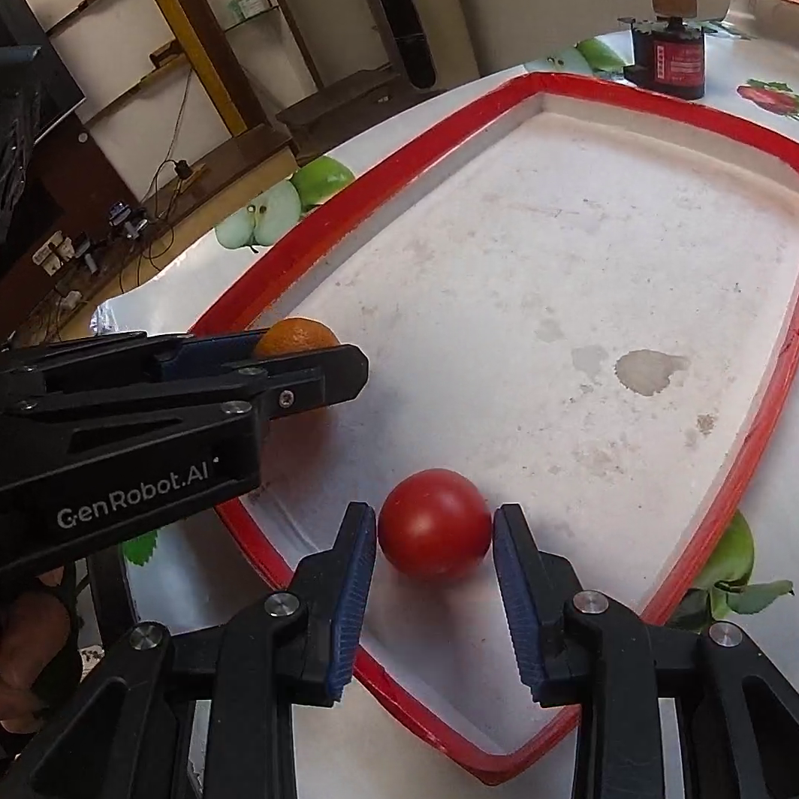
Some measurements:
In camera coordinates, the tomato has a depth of 11 centimeters.
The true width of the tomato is 3 centimeters.
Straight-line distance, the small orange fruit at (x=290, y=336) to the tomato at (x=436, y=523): 9 centimeters.
